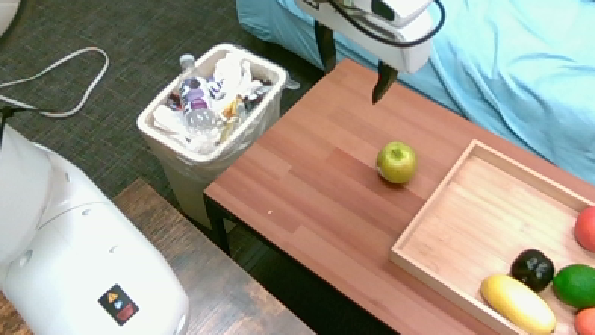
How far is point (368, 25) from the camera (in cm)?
72.3
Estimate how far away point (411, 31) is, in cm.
67.2
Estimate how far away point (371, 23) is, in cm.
72.1
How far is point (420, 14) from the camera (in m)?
0.682
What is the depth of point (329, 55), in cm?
83.4
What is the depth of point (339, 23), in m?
0.763
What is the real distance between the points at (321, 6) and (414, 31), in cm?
14.6
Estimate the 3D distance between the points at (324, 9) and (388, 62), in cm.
10.8
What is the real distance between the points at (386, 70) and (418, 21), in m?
0.097
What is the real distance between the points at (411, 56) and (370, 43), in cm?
6.5
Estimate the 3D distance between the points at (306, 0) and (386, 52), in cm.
13.7
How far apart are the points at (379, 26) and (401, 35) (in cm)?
4.4
